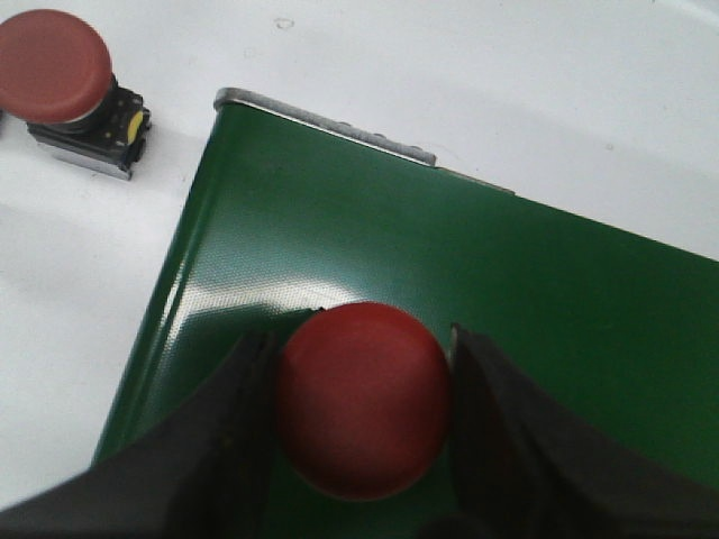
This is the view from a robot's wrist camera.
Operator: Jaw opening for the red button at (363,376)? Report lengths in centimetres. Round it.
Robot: 4 centimetres
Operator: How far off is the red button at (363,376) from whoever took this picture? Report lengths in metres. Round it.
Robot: 0.11 metres
